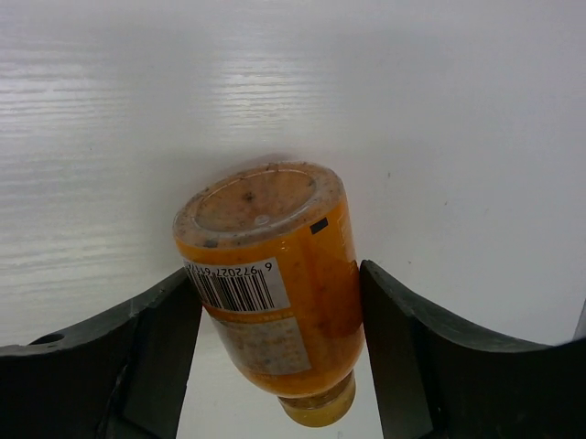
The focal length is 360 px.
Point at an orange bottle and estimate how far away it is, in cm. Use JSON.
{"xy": [263, 238], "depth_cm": 10.5}
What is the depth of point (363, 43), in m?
0.170
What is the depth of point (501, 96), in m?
0.203
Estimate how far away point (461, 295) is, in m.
0.241
